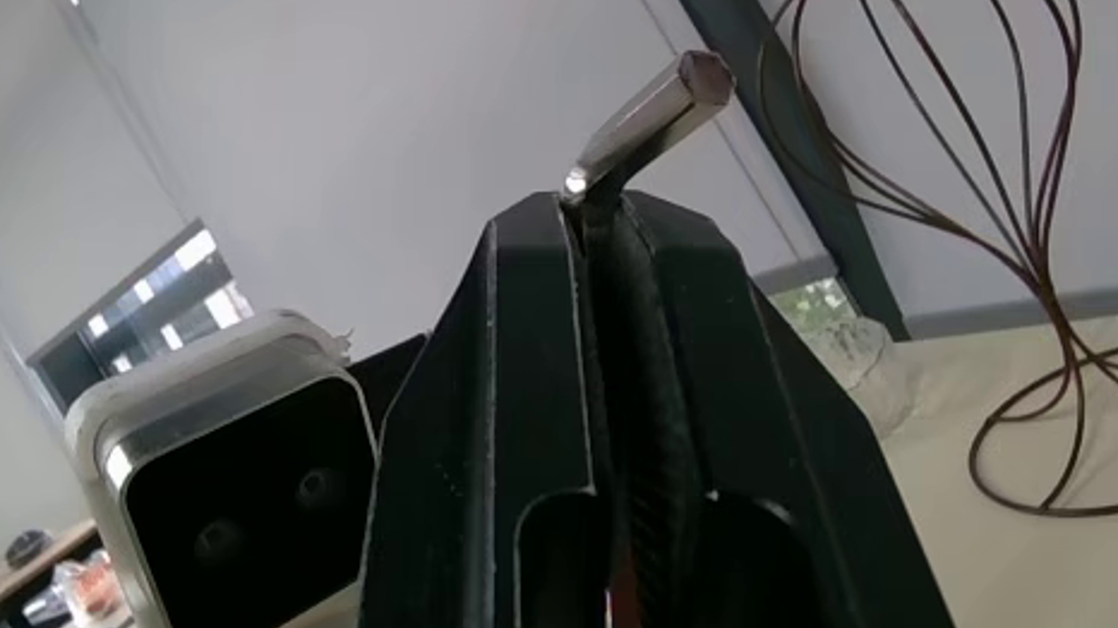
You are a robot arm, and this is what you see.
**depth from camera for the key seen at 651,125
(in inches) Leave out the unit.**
3.4

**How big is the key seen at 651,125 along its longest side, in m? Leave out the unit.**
0.019

